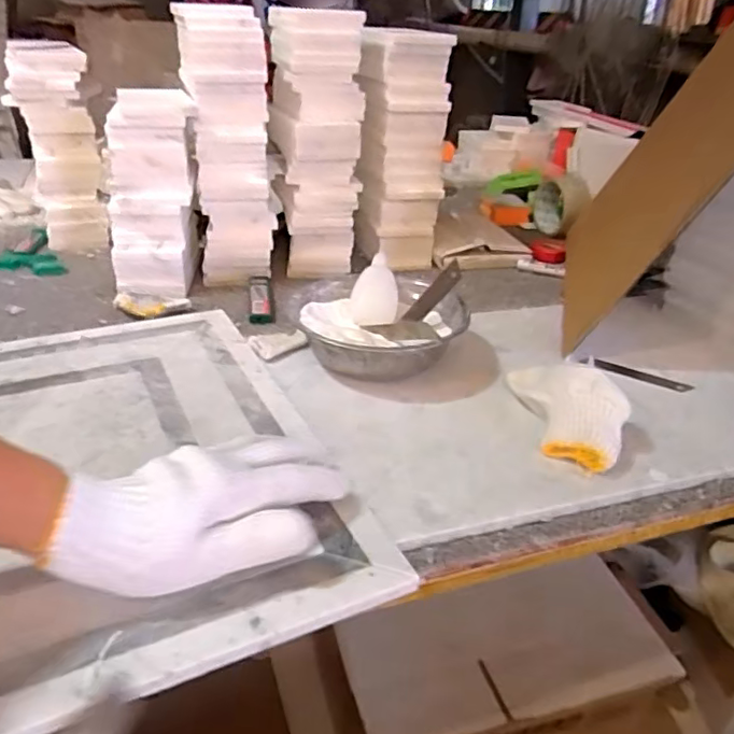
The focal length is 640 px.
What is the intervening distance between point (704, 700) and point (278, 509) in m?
0.92

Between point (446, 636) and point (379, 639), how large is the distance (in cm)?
8.9

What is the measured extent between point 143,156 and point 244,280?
18.0 cm

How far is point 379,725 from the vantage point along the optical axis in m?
0.69

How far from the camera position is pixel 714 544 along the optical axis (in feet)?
3.17

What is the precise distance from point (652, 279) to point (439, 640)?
0.51 metres

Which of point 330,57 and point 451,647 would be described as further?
point 451,647

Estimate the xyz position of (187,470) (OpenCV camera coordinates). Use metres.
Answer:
(-0.098, 0.057, 0.347)

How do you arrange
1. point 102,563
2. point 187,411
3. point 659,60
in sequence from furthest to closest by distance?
point 659,60, point 187,411, point 102,563

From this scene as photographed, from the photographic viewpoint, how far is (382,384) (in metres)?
0.56

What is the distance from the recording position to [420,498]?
1.420 ft

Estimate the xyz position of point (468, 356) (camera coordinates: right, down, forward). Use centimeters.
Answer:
(9.8, -1.0, 61.1)

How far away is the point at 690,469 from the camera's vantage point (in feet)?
1.56

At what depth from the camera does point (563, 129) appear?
4.352ft

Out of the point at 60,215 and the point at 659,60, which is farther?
the point at 659,60

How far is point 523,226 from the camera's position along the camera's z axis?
1.03 m

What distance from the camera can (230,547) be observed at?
0.33 m

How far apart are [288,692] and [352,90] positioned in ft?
2.60

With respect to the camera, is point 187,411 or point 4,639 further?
point 187,411

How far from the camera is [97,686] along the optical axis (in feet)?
0.96

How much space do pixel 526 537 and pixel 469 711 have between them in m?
0.39

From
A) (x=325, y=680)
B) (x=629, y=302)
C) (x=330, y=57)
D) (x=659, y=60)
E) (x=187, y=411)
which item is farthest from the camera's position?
(x=659, y=60)

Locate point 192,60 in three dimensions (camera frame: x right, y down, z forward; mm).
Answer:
(-180, -315, 654)
